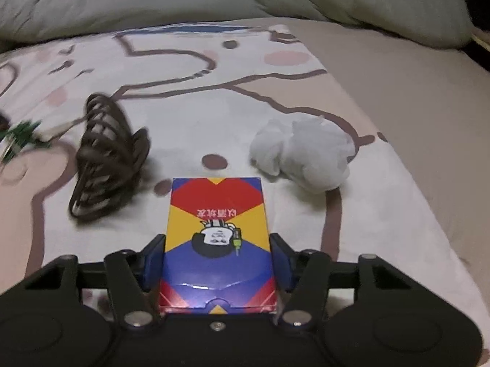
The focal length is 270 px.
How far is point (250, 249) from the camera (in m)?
0.12
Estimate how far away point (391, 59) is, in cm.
44.7
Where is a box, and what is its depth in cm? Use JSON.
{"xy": [217, 258], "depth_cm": 11.5}
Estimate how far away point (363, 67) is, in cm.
39.2
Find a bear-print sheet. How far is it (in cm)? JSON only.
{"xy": [203, 86], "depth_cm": 30.0}
